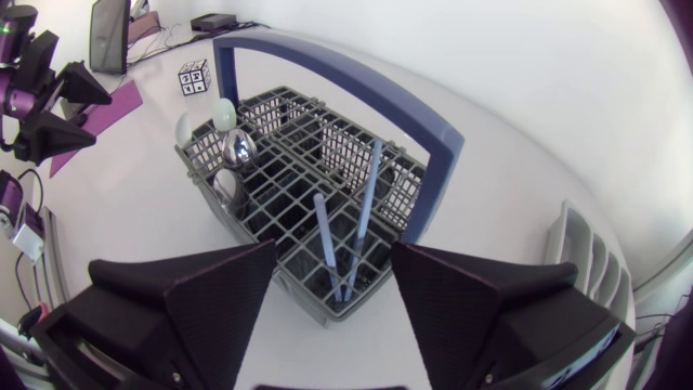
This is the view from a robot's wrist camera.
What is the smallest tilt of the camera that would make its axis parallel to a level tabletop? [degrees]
around 54°
